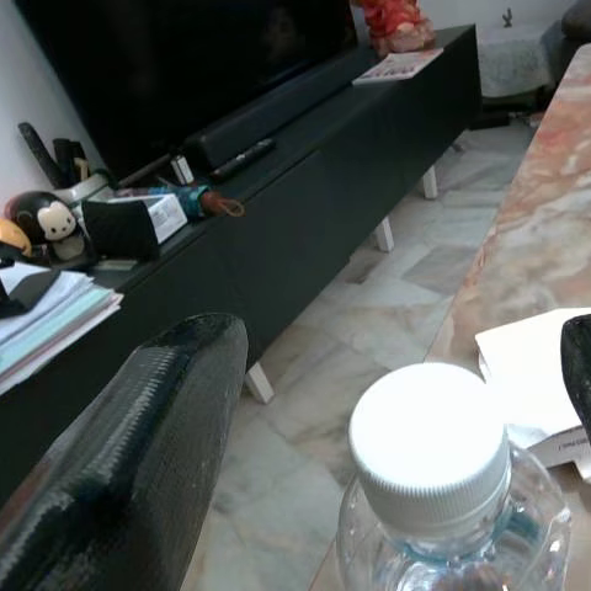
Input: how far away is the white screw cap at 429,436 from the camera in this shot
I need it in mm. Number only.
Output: 86
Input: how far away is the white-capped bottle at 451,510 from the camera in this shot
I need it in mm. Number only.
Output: 81
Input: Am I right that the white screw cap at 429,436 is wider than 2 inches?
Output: no
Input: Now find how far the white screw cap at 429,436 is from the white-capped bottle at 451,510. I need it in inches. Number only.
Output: 0.5
